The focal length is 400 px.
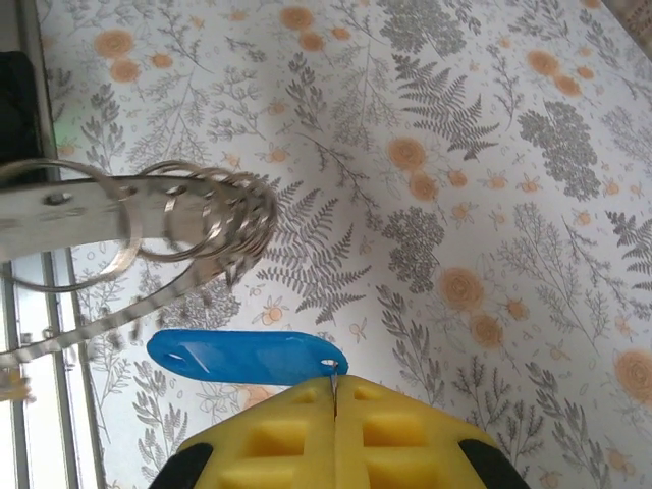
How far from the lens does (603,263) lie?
38.6cm

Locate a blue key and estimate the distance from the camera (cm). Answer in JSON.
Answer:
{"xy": [245, 358], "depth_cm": 9.3}

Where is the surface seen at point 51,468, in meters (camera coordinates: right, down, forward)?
(-0.190, 0.154, 0.270)

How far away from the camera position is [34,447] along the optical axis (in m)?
0.273

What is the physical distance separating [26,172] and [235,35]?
0.254 m

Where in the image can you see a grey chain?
(93, 325)

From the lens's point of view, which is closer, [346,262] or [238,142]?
[346,262]

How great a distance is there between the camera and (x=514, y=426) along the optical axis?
31.8cm

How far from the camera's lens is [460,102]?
1.456 feet

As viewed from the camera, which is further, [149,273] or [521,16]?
[521,16]

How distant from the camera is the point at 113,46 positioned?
1.363 ft

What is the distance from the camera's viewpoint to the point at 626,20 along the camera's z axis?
55.4cm

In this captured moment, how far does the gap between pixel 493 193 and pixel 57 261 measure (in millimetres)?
404

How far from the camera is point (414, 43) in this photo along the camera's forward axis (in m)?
0.472

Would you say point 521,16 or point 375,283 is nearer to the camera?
point 375,283

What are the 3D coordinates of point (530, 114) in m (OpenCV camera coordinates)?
(0.229, -0.148, 0.450)

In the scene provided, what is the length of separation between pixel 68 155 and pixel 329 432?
15.61 inches

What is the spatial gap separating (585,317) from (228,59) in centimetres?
44.0

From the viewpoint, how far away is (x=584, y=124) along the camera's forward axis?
1.491 feet
